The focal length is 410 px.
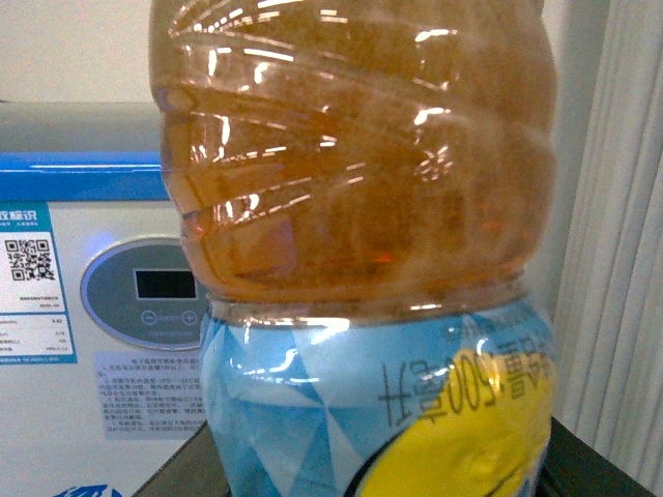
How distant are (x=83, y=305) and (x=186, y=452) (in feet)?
0.747

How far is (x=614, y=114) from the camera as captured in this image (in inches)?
21.64

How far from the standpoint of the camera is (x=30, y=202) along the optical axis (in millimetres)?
242

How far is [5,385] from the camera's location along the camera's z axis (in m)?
0.281

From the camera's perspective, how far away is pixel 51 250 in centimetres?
24.9

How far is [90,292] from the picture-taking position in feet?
0.836

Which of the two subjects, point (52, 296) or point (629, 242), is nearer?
point (52, 296)

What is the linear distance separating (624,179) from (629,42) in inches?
6.74

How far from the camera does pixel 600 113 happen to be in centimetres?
56.9

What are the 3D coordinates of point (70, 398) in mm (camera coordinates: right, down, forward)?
(-180, 100, 282)

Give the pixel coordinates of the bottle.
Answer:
[353, 187]

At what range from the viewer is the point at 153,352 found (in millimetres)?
266

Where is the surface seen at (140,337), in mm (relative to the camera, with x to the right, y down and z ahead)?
(-123, 53, 263)

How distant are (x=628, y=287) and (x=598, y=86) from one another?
11.14 inches

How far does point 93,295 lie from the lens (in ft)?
0.838

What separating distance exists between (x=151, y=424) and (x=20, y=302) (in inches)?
4.60

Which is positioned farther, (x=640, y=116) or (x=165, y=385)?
(x=640, y=116)

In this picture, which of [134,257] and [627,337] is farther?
[627,337]
